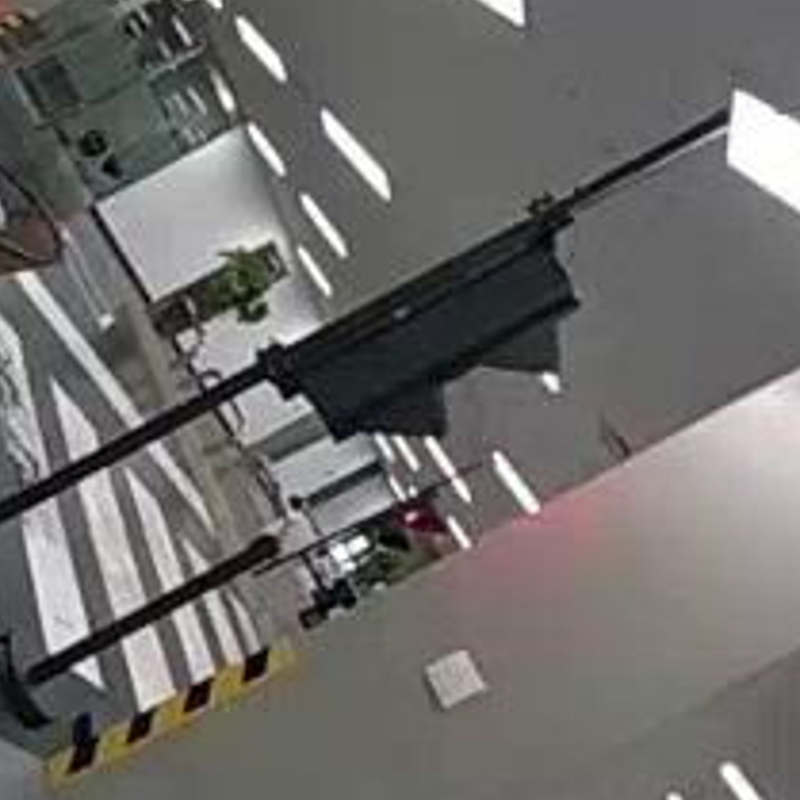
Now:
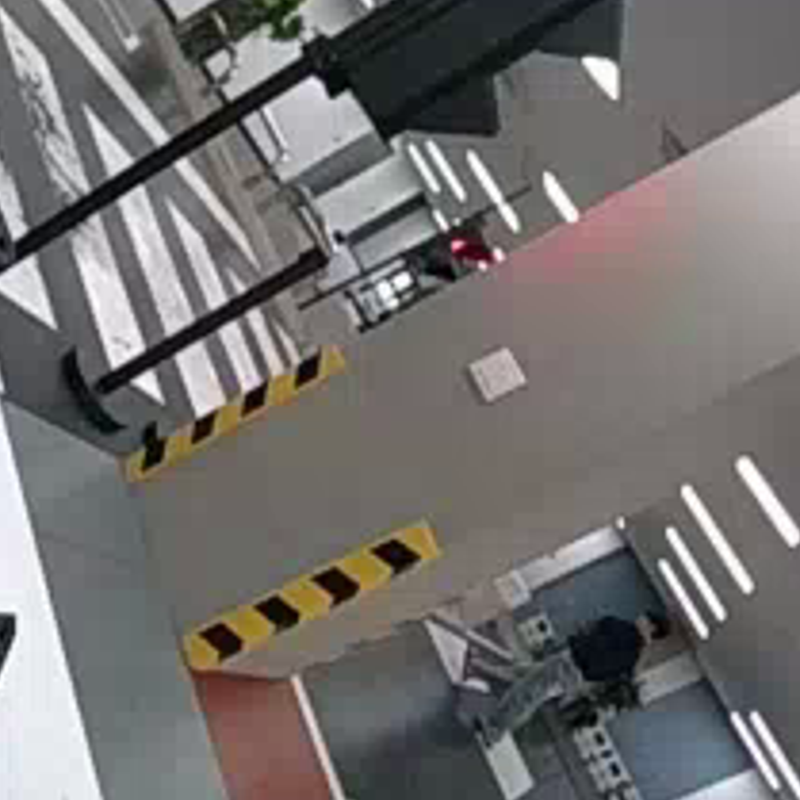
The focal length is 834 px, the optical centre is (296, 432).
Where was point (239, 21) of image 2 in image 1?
[208, 304]
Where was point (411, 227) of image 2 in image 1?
[367, 492]
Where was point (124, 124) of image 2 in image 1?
[91, 398]
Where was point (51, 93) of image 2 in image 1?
[19, 369]
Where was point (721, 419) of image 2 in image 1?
[693, 732]
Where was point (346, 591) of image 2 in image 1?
out of view
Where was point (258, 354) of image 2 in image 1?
[211, 632]
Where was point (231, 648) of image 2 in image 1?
out of view
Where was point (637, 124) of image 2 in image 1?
[578, 414]
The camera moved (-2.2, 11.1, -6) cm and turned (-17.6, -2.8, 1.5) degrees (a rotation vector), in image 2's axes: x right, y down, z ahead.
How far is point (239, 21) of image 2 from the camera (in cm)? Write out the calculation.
Match in image 1: (208, 304)
Lens distortion: small
Without the rotation = (208, 304) rotated by (17.6, 2.8, -1.5) degrees = (235, 23)
Shift in x = 235 - 239 = -4 px, too small to triangulate
Depth by eye ~ 944.2 cm
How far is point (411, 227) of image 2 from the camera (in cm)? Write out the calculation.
Match in image 1: (367, 492)
Lens distortion: small
Without the rotation = (367, 492) rotated by (17.6, 2.8, -1.5) degrees = (409, 229)
Shift in x = 409 - 411 = -2 px, too small to triangulate
Depth by eye ~ 1061.2 cm
